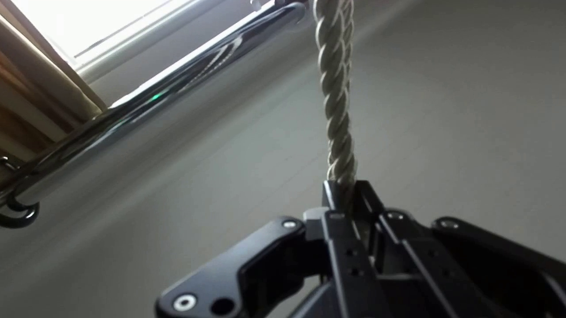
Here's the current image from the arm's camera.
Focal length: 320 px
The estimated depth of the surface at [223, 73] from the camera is 25.5 centimetres.
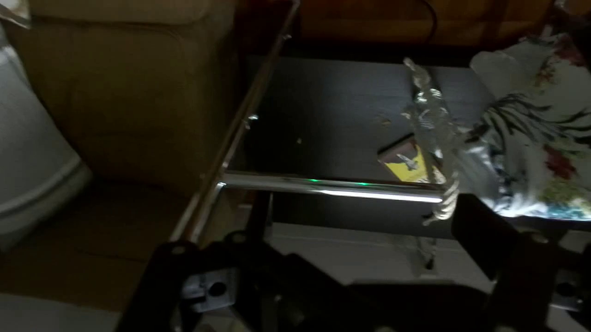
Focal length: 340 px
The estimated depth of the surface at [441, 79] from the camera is 74.0 centimetres.
